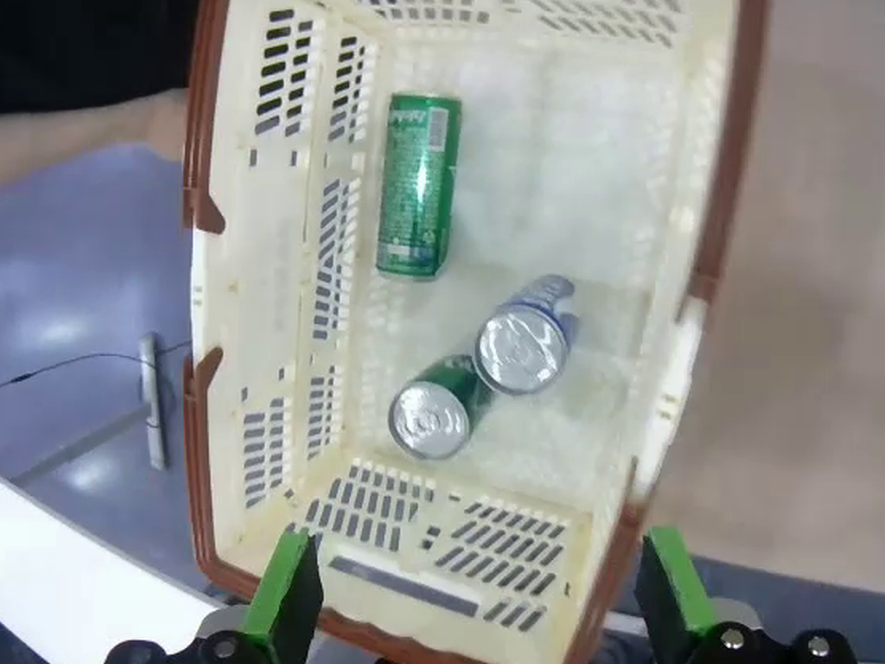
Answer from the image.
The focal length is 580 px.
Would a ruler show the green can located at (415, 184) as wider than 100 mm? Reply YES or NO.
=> NO
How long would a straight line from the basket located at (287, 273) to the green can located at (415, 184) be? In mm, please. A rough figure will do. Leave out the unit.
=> 104
